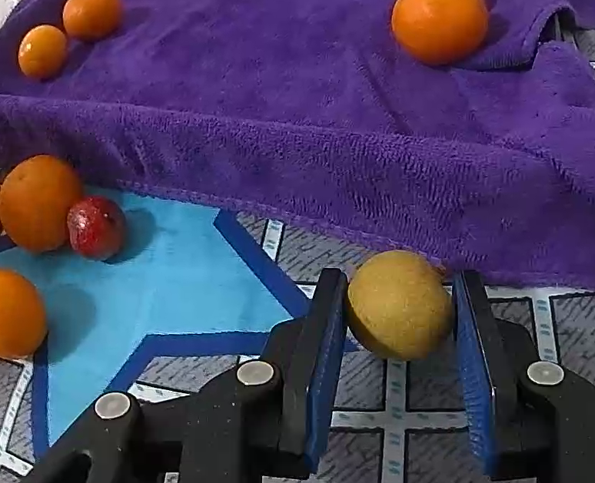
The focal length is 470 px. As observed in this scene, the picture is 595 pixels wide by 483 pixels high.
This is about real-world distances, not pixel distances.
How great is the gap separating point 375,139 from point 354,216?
0.027 meters

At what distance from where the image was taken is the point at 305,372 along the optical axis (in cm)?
8.6

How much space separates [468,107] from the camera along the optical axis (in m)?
0.170

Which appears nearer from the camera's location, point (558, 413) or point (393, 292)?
point (558, 413)

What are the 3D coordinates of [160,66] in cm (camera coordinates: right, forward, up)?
(-7.6, 23.2, 8.8)

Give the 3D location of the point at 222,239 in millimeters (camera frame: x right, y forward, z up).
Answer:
(-26, 166, 0)

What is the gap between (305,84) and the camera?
0.656ft

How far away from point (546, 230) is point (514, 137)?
0.095 ft

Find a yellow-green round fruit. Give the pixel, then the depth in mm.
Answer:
(398,315), 105 mm

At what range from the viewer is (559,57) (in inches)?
5.28

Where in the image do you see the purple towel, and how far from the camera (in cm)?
[313,100], 19.2 cm

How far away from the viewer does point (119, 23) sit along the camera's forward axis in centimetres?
27.1

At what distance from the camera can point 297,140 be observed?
13.4 centimetres

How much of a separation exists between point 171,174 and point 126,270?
0.039 meters

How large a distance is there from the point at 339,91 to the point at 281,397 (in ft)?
0.464

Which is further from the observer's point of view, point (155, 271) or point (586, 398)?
point (155, 271)

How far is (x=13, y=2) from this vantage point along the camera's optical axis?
31.3 centimetres

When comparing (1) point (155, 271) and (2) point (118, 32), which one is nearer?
(1) point (155, 271)

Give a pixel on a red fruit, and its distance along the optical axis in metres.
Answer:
[94, 228], 0.159 metres

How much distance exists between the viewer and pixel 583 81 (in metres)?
0.127
